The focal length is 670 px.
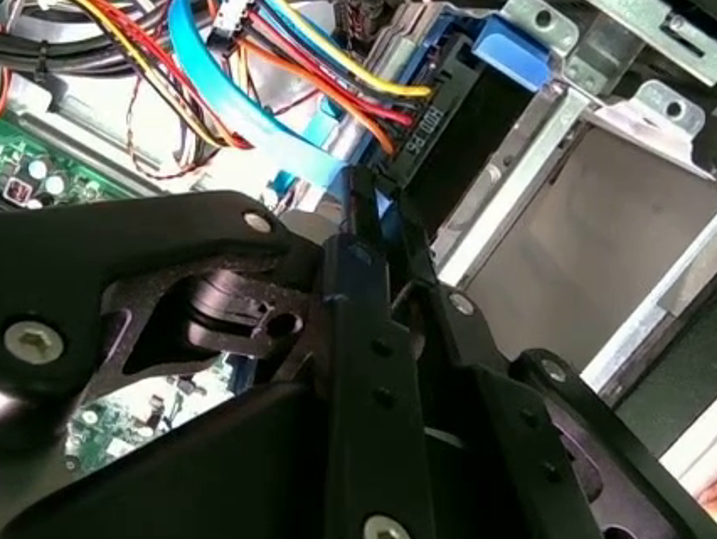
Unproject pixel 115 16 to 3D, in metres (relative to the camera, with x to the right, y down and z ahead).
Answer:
(-0.081, -0.085, 0.217)

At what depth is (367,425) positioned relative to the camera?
0.08 meters

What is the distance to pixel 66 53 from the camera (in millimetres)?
241

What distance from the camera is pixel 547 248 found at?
0.899 feet

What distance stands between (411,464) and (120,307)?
4.3 centimetres

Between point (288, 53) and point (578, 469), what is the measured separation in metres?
0.10

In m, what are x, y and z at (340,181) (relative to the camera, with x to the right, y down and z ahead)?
(-0.004, -0.021, 0.155)

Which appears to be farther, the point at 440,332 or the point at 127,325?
the point at 440,332

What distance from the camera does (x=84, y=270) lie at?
8.1 centimetres

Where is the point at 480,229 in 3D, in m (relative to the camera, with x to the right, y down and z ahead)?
(0.030, -0.010, 0.164)

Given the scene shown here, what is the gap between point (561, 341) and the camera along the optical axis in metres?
0.22

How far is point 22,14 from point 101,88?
43 mm

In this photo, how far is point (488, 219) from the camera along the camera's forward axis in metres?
0.16

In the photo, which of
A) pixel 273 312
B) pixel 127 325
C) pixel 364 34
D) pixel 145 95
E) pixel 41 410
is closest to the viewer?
pixel 41 410

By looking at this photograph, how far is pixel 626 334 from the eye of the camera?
16.0 cm

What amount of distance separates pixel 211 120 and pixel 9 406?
0.595 feet

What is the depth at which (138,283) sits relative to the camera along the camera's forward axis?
89 millimetres

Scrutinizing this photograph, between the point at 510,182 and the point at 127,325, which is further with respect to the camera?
the point at 510,182

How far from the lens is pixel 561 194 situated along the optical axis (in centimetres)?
28.7

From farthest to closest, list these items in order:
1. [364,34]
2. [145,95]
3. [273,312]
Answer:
[145,95] > [364,34] > [273,312]

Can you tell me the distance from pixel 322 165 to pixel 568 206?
147 mm

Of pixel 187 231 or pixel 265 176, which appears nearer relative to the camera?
pixel 187 231

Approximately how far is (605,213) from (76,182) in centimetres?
22.2
